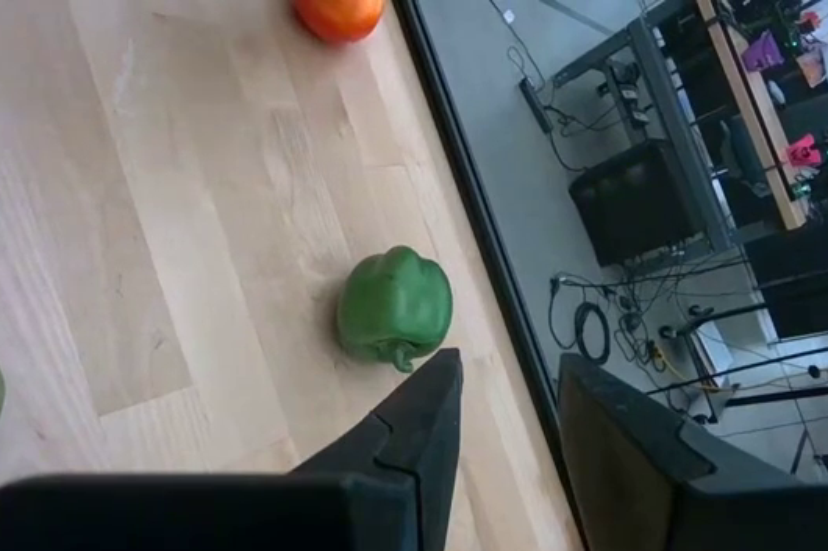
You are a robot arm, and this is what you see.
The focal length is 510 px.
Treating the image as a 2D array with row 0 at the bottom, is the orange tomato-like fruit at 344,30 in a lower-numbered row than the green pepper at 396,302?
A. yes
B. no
B

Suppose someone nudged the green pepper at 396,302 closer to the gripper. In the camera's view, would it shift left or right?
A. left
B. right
B

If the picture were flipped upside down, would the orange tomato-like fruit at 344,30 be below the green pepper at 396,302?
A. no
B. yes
B

